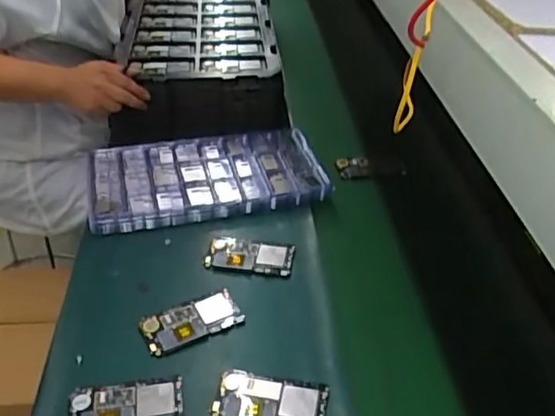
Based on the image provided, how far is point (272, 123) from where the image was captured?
3.135ft

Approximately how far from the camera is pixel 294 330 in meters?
0.701

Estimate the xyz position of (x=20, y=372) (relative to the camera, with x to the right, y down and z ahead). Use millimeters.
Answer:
(-451, 288, 1007)

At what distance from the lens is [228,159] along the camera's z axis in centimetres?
88.7

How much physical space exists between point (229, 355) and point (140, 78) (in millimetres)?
450

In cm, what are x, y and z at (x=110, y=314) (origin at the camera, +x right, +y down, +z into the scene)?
(-20.7, 13.2, 71.3)

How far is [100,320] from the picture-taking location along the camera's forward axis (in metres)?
0.708

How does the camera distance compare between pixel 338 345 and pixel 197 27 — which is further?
pixel 197 27

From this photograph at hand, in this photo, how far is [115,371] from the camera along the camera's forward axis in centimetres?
64.8

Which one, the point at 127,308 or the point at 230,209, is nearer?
the point at 127,308

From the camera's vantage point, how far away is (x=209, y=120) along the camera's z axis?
0.953m

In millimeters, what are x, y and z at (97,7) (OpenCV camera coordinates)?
(-270, -301, 872)

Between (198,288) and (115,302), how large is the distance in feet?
0.349

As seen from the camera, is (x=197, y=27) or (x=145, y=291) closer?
(x=145, y=291)

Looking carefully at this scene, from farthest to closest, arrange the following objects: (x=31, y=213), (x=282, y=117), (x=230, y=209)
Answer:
(x=31, y=213)
(x=282, y=117)
(x=230, y=209)

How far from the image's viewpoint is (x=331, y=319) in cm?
72.0

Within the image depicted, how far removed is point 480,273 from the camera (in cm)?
71.1

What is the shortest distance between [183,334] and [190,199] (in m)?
0.219

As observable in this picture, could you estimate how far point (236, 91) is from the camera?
0.892 metres

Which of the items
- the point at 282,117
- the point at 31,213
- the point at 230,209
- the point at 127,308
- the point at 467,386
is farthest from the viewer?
the point at 31,213

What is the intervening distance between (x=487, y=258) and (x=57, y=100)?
651 millimetres

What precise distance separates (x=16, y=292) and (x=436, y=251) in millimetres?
784

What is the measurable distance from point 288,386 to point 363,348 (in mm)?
107
